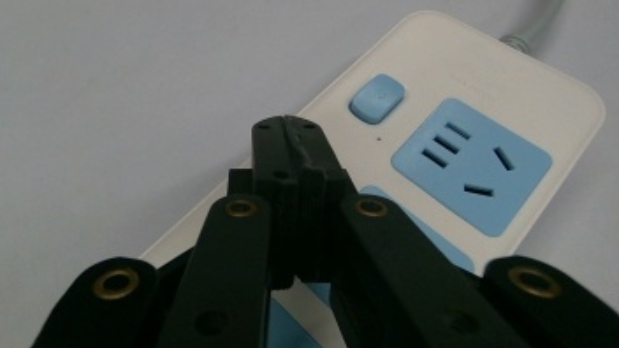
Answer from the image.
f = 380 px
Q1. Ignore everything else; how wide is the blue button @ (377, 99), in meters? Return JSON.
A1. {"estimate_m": 0.012}

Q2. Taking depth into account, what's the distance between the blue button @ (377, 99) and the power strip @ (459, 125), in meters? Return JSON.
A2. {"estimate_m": 0.026}

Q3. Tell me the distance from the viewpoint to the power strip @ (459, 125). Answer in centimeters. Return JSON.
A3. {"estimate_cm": 11.5}

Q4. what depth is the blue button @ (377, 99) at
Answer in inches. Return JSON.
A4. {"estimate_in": 4.7}

